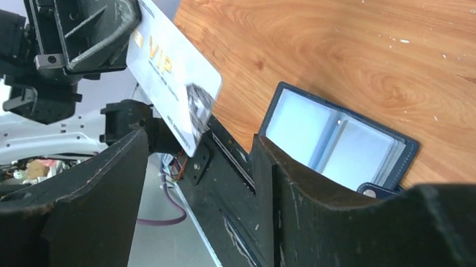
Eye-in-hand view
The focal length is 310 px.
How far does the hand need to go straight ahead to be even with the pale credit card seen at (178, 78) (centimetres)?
2.6 cm

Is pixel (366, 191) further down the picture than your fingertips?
yes

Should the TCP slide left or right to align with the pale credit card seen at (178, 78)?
left

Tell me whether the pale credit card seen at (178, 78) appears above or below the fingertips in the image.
above

